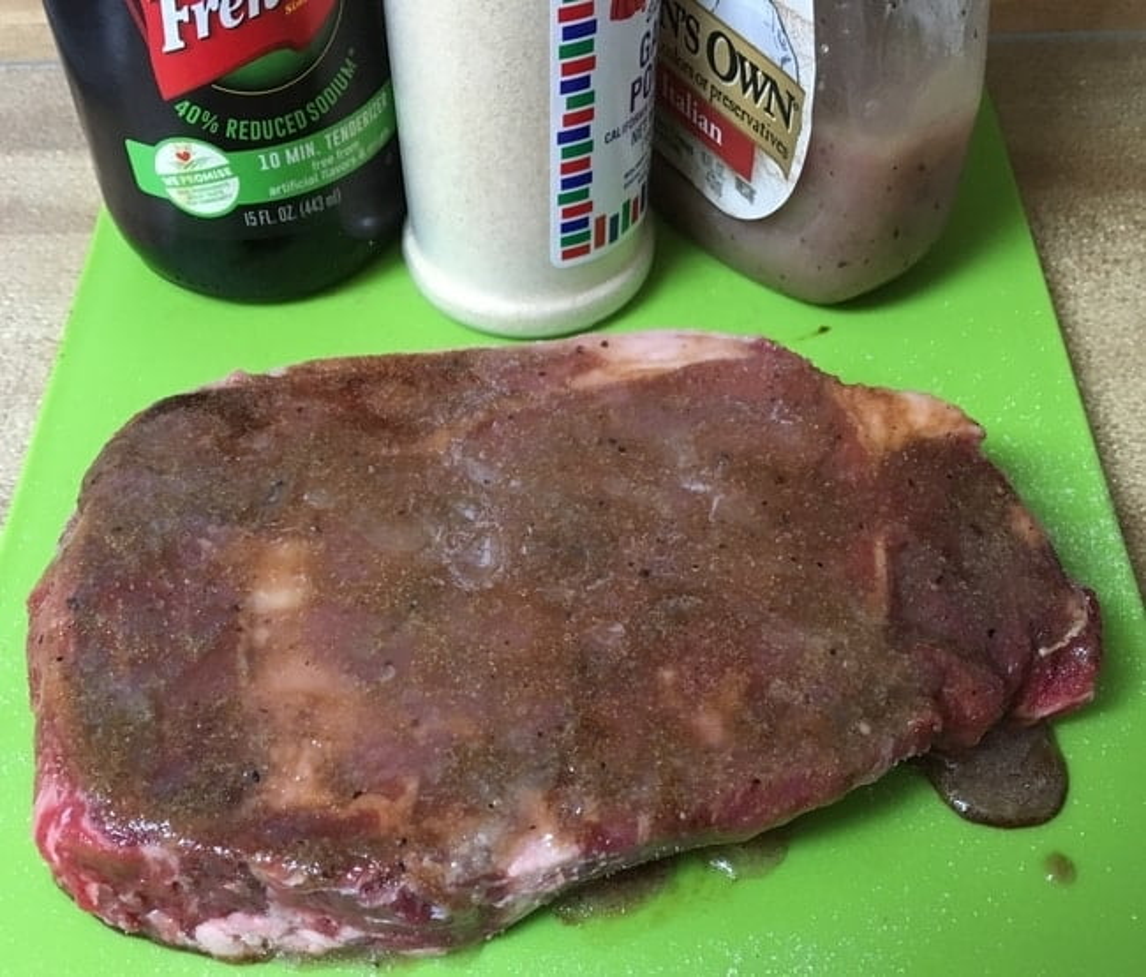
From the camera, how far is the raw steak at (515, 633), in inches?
16.5 inches
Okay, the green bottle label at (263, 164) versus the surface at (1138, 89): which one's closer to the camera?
The green bottle label at (263, 164)
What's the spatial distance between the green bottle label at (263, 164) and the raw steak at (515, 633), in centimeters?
13.4 centimeters
